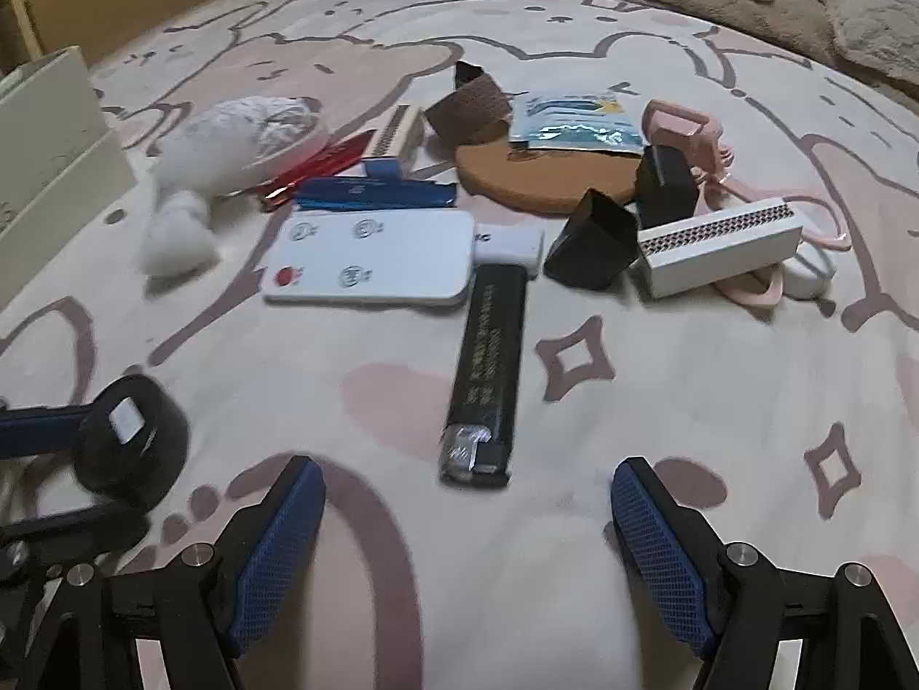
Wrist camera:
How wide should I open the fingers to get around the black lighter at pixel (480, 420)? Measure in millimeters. ~18 millimeters
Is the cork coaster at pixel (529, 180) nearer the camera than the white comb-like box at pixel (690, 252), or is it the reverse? the white comb-like box
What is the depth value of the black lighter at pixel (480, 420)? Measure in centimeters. ~12.4 centimeters
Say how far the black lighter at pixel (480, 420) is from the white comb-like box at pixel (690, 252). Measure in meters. ~0.091 meters
